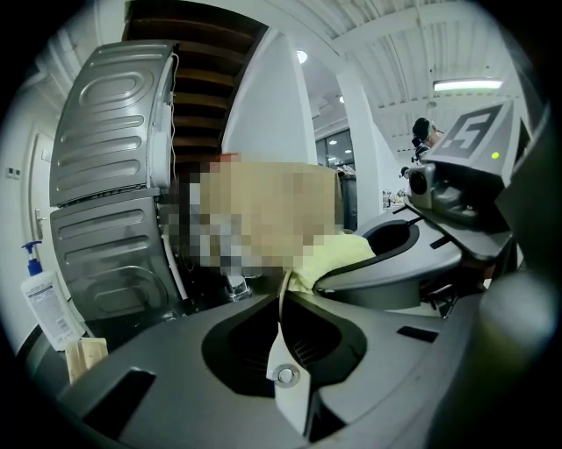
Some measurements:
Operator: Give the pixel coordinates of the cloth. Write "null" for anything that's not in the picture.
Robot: (338, 259)
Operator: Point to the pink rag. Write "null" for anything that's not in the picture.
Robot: null
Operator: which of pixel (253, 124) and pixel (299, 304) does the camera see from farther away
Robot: pixel (253, 124)
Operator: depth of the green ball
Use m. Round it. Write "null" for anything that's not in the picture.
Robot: null
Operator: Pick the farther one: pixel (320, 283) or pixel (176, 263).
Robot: Pixel (176, 263) is more distant.
